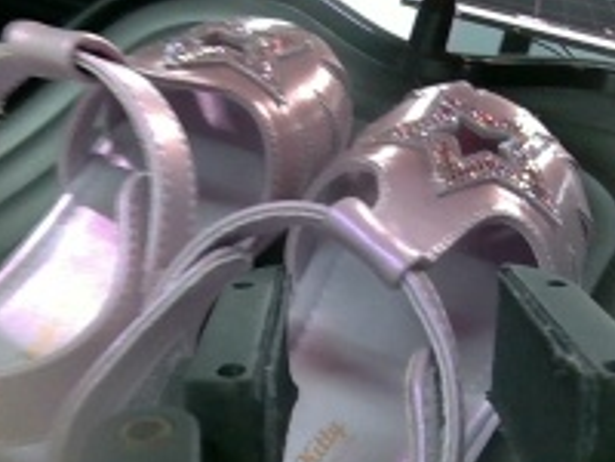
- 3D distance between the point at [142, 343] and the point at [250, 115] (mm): 100
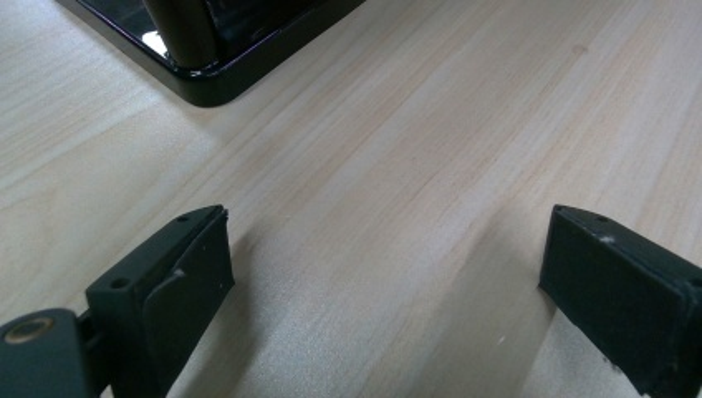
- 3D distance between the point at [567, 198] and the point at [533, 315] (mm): 41
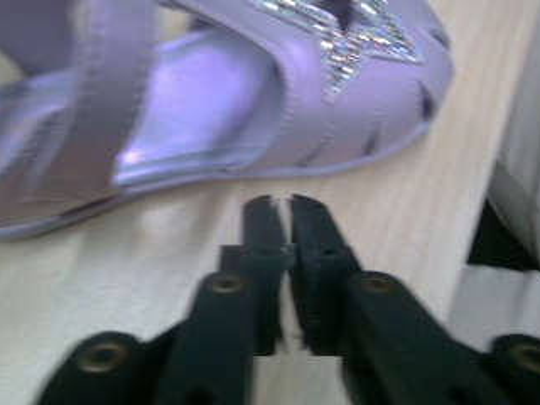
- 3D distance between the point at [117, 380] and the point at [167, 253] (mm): 75
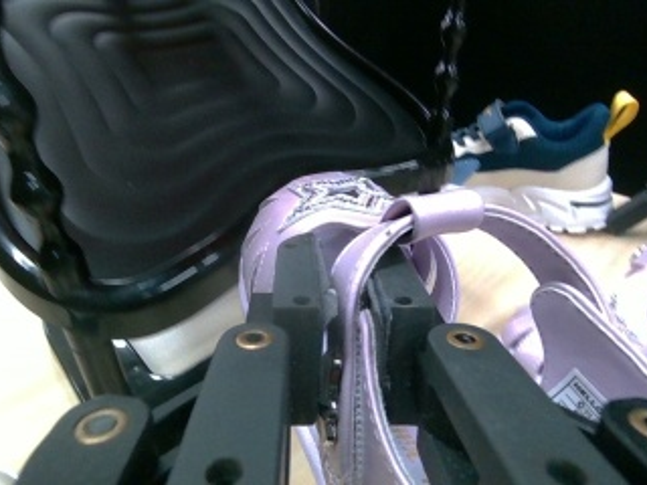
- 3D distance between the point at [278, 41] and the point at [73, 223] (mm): 220
